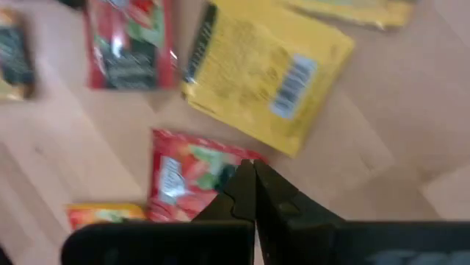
In the photo, the red sachet @ [183, 173] is found to the left of the gripper.
The distance between the camera and the red sachet @ [183, 173] comes out to 0.148 m.
To line the gripper up with the red sachet @ [183, 173] in its own frame, it must move 0.021 m down.
